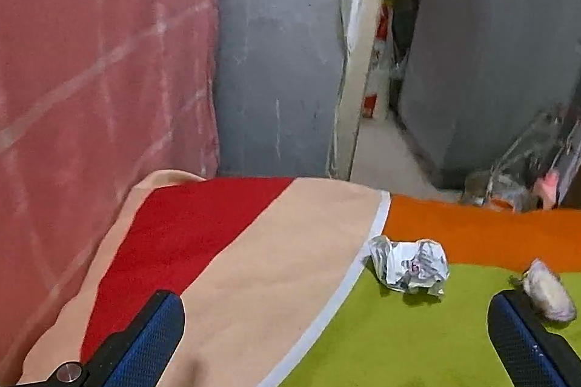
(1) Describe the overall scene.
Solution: Two crumpled, whitish pieces lie on a surface covered with a multicolored fabric in red, peach, white, orange and green. Dark gripper fingers with blue inner faces reach in from the lower corners. Behind the surface are grey panels, a gap showing the floor, and some clutter on the right.
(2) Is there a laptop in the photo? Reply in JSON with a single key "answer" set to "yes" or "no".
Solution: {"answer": "no"}
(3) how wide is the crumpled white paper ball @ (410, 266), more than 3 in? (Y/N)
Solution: N
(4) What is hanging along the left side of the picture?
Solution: It is a reddish-pink sheet of fabric with faint lighter lines.
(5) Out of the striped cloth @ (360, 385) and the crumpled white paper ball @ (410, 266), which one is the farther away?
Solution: the crumpled white paper ball
